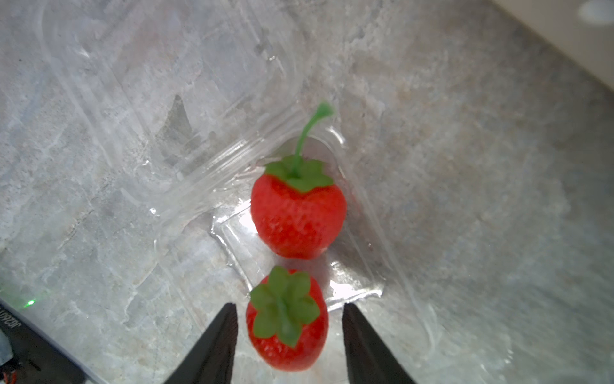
**How big a vertical shift, in the end effector's frame, aims the gripper at the container at (180,77)?
A) down 8.7 cm
B) up 8.7 cm**
B) up 8.7 cm

**how far forward must the claw go to be level with the container at (180,77)
A) 26.9 cm
B) 13.4 cm
C) 3.3 cm
D) 6.7 cm**
D) 6.7 cm

**Measure how far the strawberry at (286,315) is from the gripper's fingertips.**
0.9 cm.

**Am I to the right of the container at (180,77), meaning I should slide left?
A) Yes
B) No**
A) Yes

